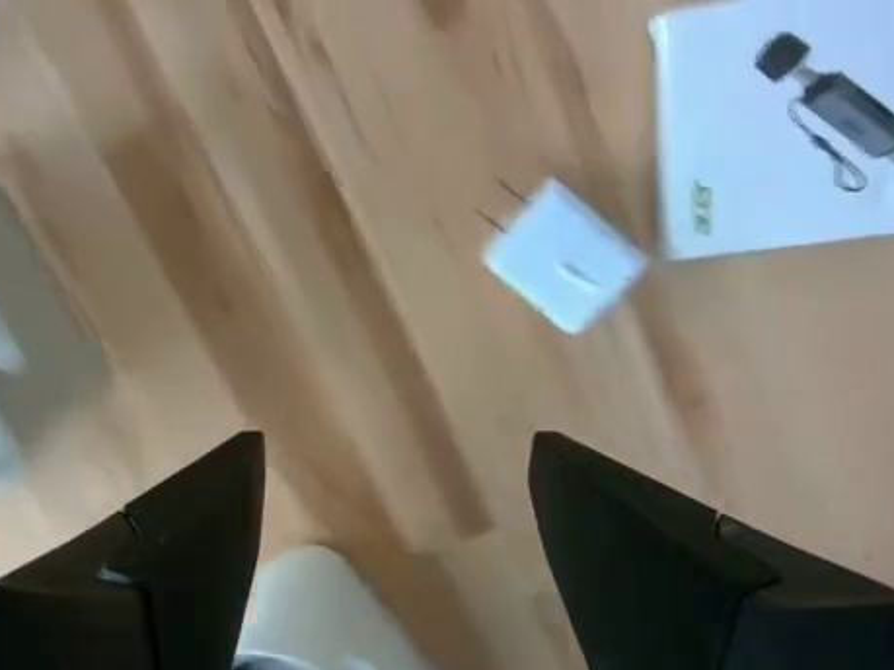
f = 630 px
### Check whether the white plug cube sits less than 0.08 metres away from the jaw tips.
No.

